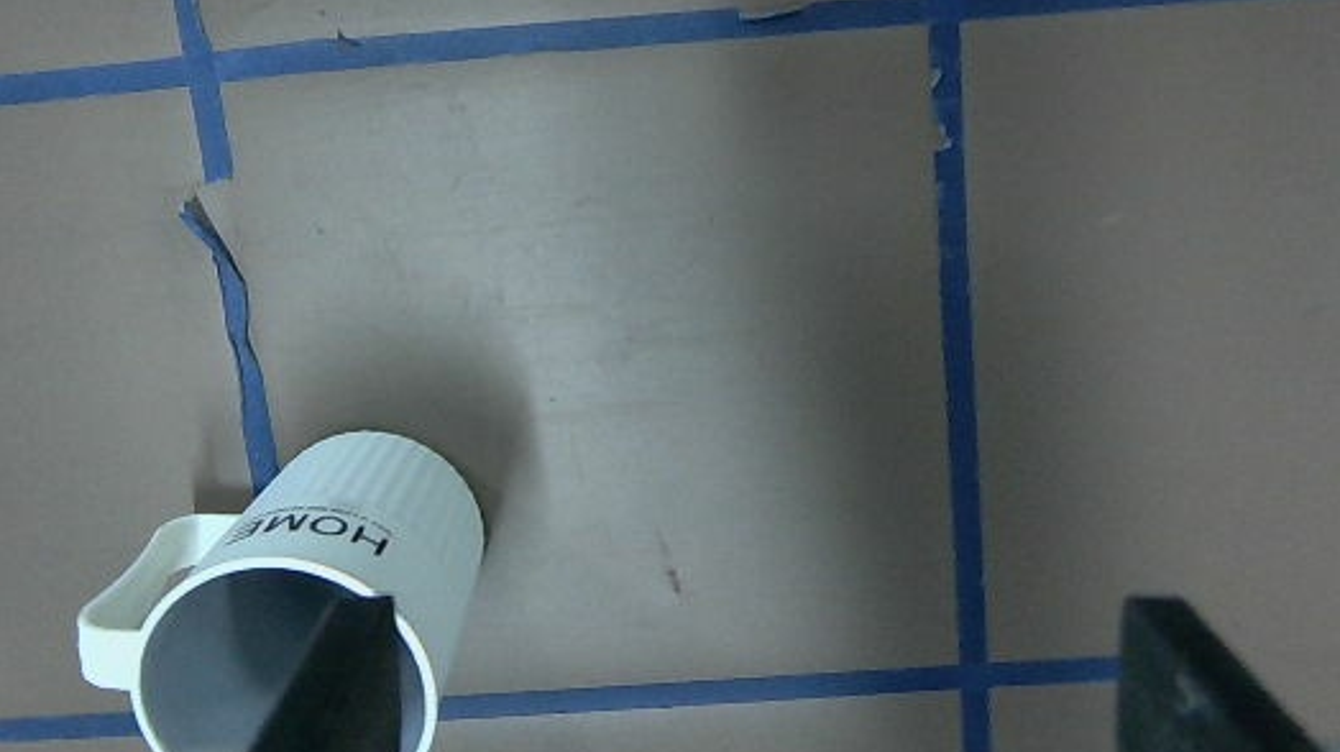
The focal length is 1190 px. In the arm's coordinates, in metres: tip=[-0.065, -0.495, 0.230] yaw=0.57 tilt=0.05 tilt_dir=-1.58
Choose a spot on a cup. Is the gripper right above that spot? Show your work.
Cup: at (205, 620)
Where the gripper would land: (722, 262)
Offset right in the image ~ -0.153 m
Offset up in the image ~ -0.093 m
Image right, in the arm's axes = (cos(yaw), sin(yaw)) = (cos(0.57), sin(0.57)) = (0.842, 0.540)
Image up, in the arm's axes = (-sin(yaw), cos(yaw)) = (-0.540, 0.842)
Move = offset right * image right + offset up * image up = -0.153 * (0.842, 0.540) + (-0.093) * (-0.540, 0.842) = (-0.079, -0.161) m
Target = tip + move = (-0.065, -0.495) + (-0.079, -0.161) = (-0.144, -0.656) m
Distance to move = sqrt((-0.079)**2 + (-0.161)**2) = 0.179 m
Lined up (within 0.02 m)? 0.179 >= 0.02, so no
